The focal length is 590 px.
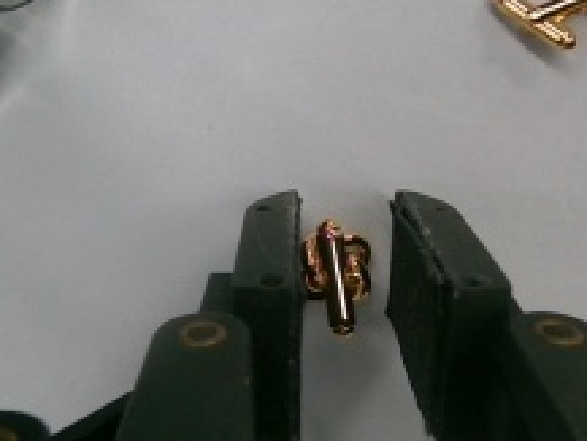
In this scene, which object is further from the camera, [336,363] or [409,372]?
[336,363]

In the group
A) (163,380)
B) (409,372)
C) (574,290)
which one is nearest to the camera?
(163,380)

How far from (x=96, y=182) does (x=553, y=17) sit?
0.089m

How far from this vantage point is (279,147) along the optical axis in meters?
0.111

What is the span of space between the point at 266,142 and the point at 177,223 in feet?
0.074

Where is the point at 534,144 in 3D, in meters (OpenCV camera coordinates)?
(0.045, -0.014, 0.109)

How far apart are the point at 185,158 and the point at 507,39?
0.212 feet

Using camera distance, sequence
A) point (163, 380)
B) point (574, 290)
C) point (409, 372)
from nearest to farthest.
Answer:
point (163, 380) → point (409, 372) → point (574, 290)

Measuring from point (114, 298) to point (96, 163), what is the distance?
0.026 meters

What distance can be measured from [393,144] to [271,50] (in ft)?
0.095

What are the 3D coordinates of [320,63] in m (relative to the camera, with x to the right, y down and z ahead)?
(0.005, -0.029, 0.111)

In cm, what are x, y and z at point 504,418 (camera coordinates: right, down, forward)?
(2.4, 2.3, 6.6)

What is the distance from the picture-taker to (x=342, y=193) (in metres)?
0.110

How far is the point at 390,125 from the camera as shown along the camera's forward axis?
0.110 meters

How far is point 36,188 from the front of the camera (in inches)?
4.43

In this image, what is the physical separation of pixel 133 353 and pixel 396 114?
67 mm

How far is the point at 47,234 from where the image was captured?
11.2 centimetres

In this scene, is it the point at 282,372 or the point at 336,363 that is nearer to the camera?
the point at 282,372

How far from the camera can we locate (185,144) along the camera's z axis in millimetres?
111

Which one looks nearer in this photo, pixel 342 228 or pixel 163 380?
pixel 163 380

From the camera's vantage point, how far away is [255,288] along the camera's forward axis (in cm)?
7.2

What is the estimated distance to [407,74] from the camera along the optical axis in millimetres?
110

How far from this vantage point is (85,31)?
112 millimetres
